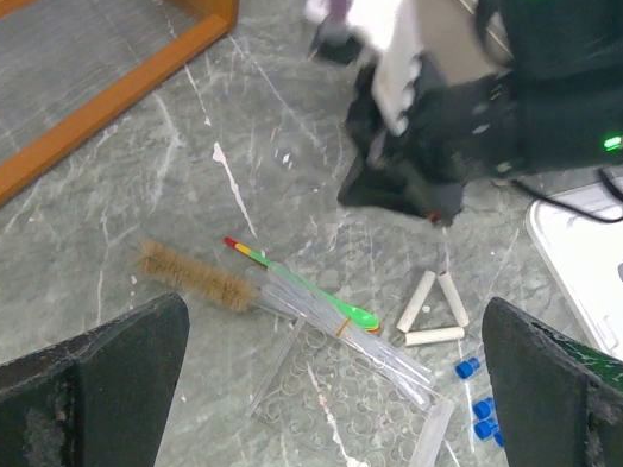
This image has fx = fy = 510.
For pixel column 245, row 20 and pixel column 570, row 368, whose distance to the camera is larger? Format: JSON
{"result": "pixel column 245, row 20"}
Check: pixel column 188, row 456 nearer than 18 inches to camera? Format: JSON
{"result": true}
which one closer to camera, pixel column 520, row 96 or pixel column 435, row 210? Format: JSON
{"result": "pixel column 520, row 96"}
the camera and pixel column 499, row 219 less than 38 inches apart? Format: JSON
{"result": true}
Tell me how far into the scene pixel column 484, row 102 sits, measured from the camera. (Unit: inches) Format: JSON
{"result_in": 10.1}
